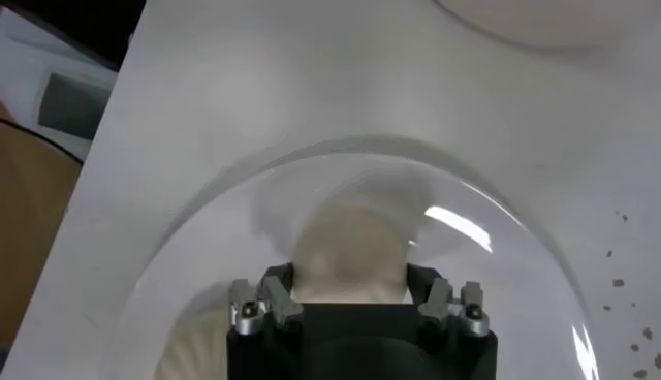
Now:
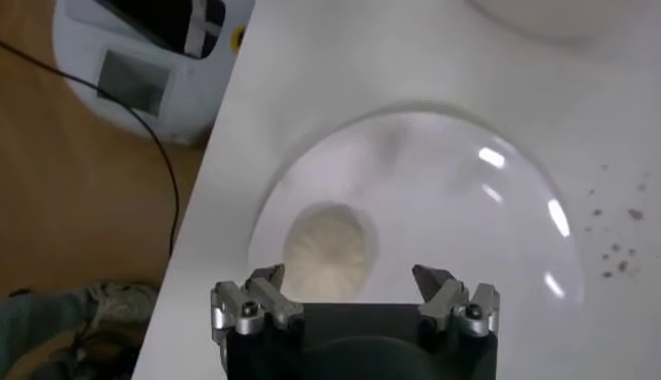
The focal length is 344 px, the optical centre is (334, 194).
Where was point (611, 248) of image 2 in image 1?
[643, 333]
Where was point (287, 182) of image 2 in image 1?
[172, 257]
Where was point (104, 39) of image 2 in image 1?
[48, 62]
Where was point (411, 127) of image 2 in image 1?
[353, 174]
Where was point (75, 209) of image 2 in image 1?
[24, 247]
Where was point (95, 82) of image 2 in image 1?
[37, 108]
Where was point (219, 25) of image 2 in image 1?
hidden
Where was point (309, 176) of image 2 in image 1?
[206, 247]
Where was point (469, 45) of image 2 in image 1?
[435, 60]
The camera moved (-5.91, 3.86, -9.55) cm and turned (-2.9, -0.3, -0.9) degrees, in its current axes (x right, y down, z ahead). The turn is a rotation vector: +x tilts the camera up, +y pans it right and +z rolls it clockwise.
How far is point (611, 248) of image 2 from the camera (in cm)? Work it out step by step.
Match in image 1: (643, 333)
Lens distortion: small
Without the rotation = (643, 333) rotated by (2.9, 0.3, 0.9) degrees = (638, 318)
Disparity in y = 318 - 248 = 70 px
Pixels from centre = 318 - 194 = 124 px
Depth = (focal length × move down - pixels from centre × move ahead) / disparity = (344 × 3.86 - 124 × (-9.55)) / 70 = (1327.84 - (-1184.2)) / 70 = 2512.04 / 70 = 35.9 cm
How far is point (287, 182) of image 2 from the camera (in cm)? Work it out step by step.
Match in image 1: (172, 257)
Lens distortion: small
Without the rotation = (172, 257) rotated by (2.9, 0.3, 0.9) degrees = (175, 237)
Disparity in x = 175 - 287 = -112 px
Pixels from centre = 175 - 334 = -159 px
Depth = (focal length × move right - pixels from centre × move ahead) / disparity = (344 × (-5.91) - (-159) × (-9.55)) / (-112) = (-2033.04 - 1518.45) / (-112) = -3551.49 / (-112) = 31.7 cm
